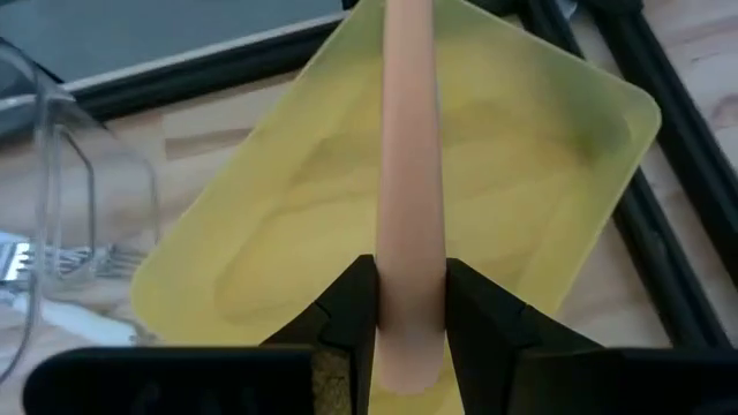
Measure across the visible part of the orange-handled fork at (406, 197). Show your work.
True size ≈ 1.7 cm
Endpoints: (378, 197), (443, 197)
Size in the image = 443 - 378 = 65 px
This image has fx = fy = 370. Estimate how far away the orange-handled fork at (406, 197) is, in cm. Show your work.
Depth = focal length × true size / size in the image = 370 × 1.7 / 65 = 9.7 cm
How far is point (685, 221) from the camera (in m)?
0.248
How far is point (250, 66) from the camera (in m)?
0.286
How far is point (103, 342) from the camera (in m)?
0.240
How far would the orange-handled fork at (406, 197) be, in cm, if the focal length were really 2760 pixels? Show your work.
Depth = focal length × true size / size in the image = 2760 × 1.7 / 65 = 72.2 cm
